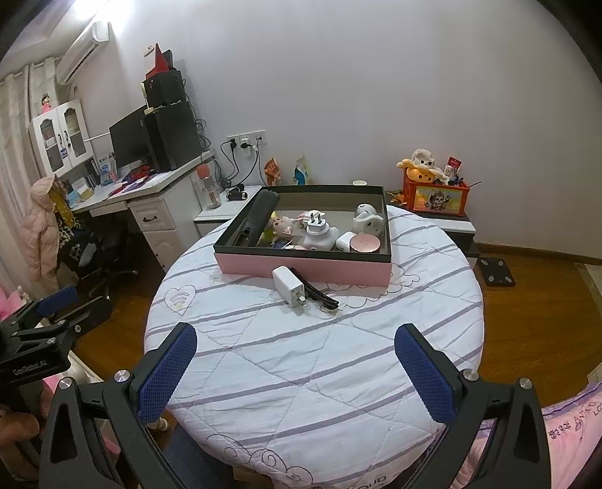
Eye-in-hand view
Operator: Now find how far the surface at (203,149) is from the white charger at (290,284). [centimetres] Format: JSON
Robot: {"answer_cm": 139.0}
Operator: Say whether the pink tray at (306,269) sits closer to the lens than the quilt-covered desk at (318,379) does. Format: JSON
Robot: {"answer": false}
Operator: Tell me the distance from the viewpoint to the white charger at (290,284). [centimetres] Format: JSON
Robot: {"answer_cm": 31.3}
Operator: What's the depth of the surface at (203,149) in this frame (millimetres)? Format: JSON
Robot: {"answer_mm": 1360}
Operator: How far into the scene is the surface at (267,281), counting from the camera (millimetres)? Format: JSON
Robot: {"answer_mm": 371}
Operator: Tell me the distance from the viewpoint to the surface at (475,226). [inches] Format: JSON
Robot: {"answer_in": 48.7}
